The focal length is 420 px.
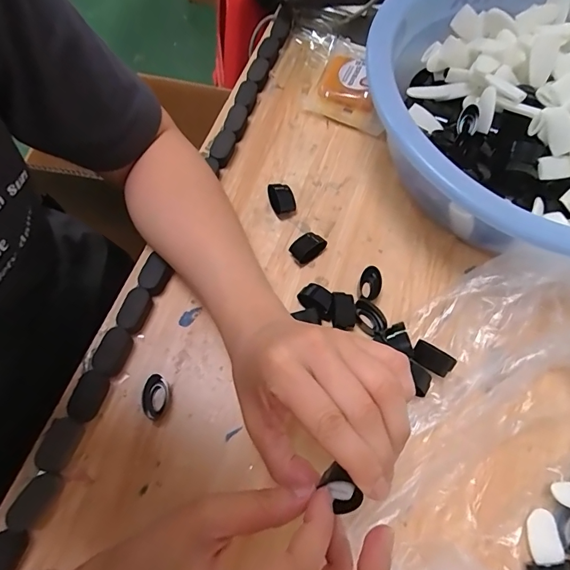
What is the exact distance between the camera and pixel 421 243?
1.383 feet

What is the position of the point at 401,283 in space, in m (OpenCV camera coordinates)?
(0.110, -0.002, 0.398)

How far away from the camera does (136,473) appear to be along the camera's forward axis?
316 millimetres

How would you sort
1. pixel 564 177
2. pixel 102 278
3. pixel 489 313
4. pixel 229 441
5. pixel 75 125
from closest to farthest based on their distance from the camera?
pixel 75 125 < pixel 229 441 < pixel 489 313 < pixel 564 177 < pixel 102 278

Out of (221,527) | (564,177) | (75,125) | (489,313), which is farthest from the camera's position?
(564,177)

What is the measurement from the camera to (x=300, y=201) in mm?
430

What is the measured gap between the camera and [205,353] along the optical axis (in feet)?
1.177

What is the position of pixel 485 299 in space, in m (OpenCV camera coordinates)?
(0.176, 0.013, 0.372)

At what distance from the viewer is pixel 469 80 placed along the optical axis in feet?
1.476

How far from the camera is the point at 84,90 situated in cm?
29.2

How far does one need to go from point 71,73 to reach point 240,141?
0.200m

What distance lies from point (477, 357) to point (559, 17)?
378 millimetres

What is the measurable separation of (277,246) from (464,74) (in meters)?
0.281

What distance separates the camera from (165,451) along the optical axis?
32.4cm

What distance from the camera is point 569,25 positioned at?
17.56 inches

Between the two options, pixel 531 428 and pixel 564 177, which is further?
pixel 564 177

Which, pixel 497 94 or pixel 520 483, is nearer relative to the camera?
pixel 520 483

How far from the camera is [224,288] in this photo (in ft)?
0.977

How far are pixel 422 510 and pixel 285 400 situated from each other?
0.178 m

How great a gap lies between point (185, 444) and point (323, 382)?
16.7 centimetres

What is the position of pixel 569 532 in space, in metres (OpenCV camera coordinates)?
(0.215, 0.187, 0.320)

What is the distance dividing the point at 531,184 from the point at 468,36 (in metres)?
0.185

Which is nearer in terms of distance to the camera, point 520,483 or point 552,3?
point 520,483
